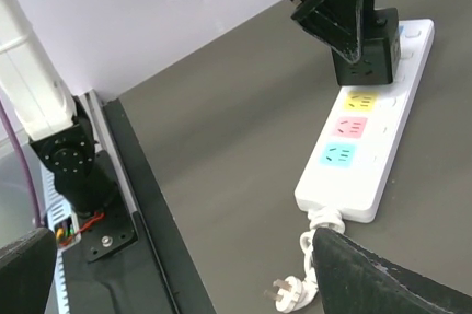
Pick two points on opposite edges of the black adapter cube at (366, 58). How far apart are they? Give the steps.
Physical size ≈ 6.5 cm
Edge pixels: (364, 25), (368, 85)
Size in the image = sqrt((368 - 364)^2 + (85 - 25)^2) = 60 px
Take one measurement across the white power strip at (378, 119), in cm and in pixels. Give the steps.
Physical size ≈ 8.1 cm
Edge pixels: (334, 105), (403, 127)
Size in the image = sqrt((403 - 334)^2 + (127 - 105)^2) = 72 px
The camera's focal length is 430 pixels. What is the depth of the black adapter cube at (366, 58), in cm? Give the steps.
Distance = focal length * physical size / size in the image = 430 * 6.5 / 60 = 46.6 cm
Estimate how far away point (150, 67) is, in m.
0.846
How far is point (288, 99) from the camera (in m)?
0.589
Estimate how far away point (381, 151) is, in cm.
43.6
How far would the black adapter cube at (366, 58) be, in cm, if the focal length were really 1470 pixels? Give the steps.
Distance = focal length * physical size / size in the image = 1470 * 6.5 / 60 = 159.2 cm
